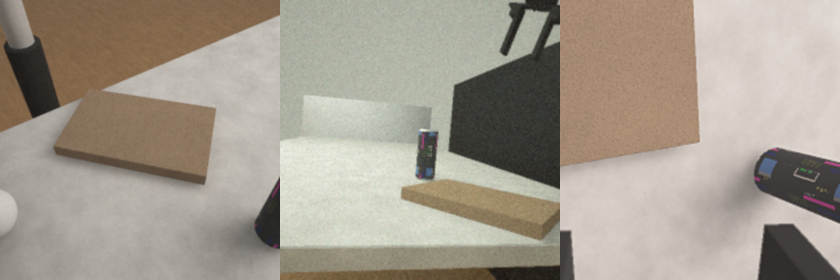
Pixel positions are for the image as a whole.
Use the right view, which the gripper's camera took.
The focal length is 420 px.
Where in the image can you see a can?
[825, 187]

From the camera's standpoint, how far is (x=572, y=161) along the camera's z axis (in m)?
0.365

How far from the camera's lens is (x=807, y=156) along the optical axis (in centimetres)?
44.5

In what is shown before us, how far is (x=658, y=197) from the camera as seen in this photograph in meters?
0.438

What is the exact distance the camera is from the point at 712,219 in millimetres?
474

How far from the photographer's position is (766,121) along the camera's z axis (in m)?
0.487

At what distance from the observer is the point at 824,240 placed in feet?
1.830
